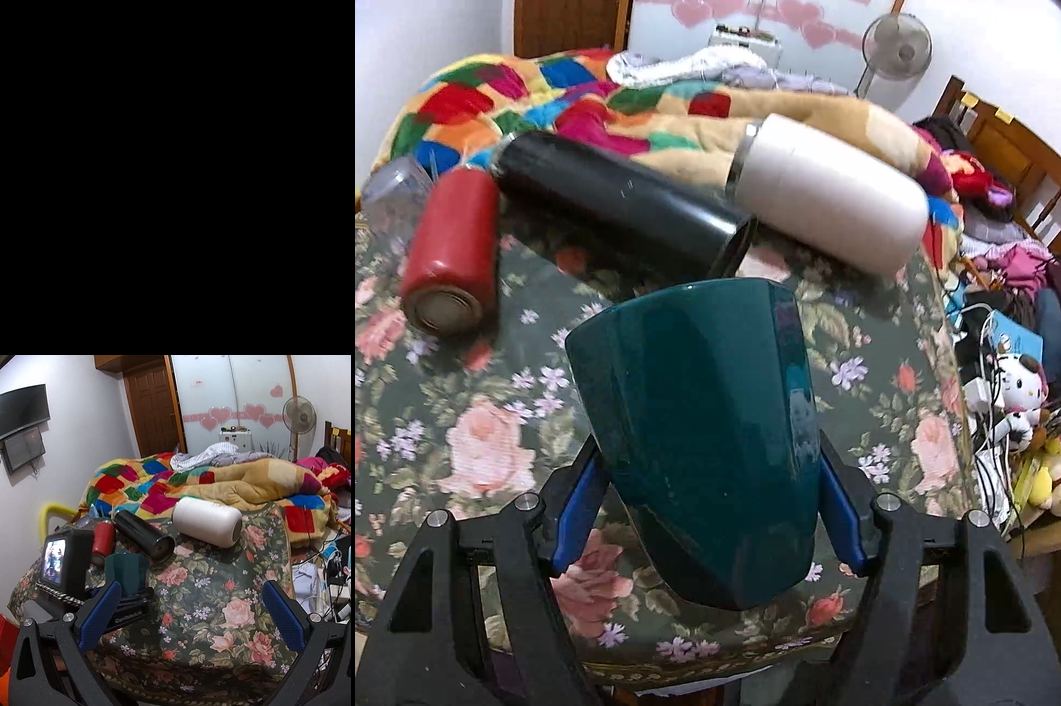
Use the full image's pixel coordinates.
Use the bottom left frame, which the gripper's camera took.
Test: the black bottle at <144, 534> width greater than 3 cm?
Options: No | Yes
Yes

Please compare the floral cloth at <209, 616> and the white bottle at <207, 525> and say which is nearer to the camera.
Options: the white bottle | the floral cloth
the floral cloth

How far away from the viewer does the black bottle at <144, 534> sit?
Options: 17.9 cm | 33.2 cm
33.2 cm

